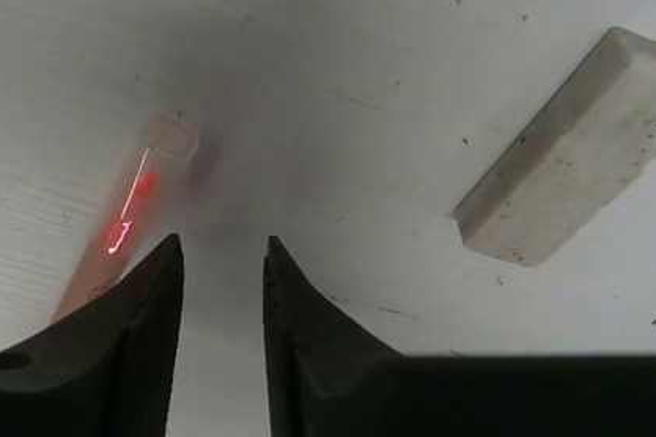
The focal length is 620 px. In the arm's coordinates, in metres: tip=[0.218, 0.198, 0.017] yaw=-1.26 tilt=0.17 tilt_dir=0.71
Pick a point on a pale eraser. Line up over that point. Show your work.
Pale eraser: at (637, 93)
Where the gripper would land: (226, 226)
Gap right in the image ≈ 0.076 m
Gap up in the image ≈ 0.051 m
Image right, in the arm's axes = (cos(yaw), sin(yaw)) = (cos(-1.26), sin(-1.26)) = (0.306, -0.952)
Image up, in the arm's axes = (-sin(yaw), cos(yaw)) = (0.952, 0.306)
Move = gap right · image right + gap up · image up = 0.076 · (0.306, -0.952) + 0.051 · (0.952, 0.306) = (0.072, -0.057) m
Goal = tip + move = (0.218, 0.198) + (0.072, -0.057) = (0.290, 0.141) m
Length of the move = √(0.072² + (-0.057)²) = 0.092 m
Lined up before moving (within 0.02 m)? 0.092 ≥ 0.02, so no
